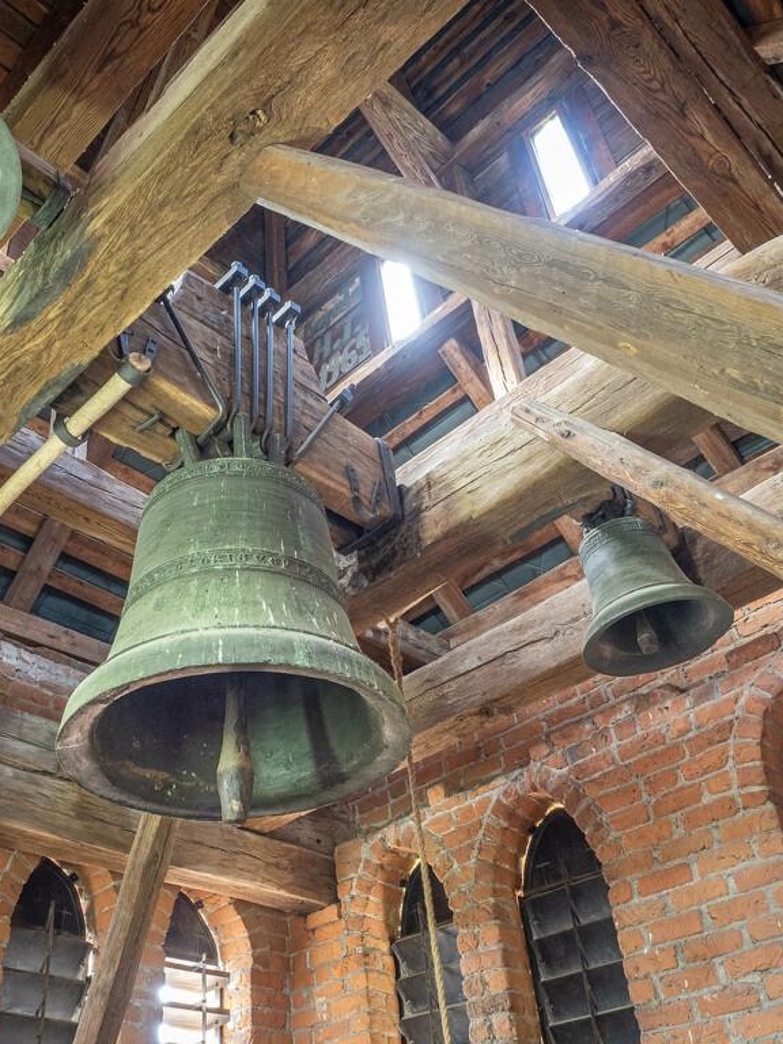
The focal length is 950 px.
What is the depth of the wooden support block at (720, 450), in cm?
417.6
